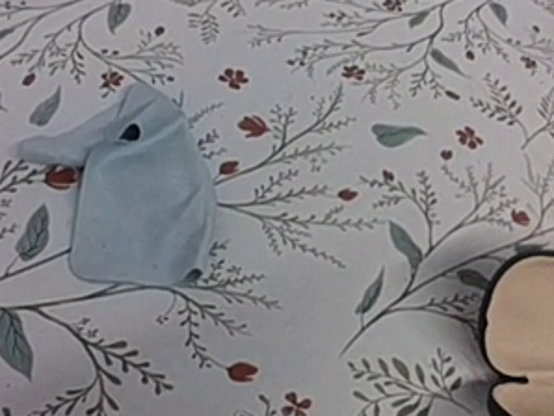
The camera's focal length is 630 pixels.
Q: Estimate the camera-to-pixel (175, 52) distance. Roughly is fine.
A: roughly 15 inches
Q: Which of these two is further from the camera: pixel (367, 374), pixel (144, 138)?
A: pixel (144, 138)
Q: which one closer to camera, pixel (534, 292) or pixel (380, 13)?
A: pixel (534, 292)
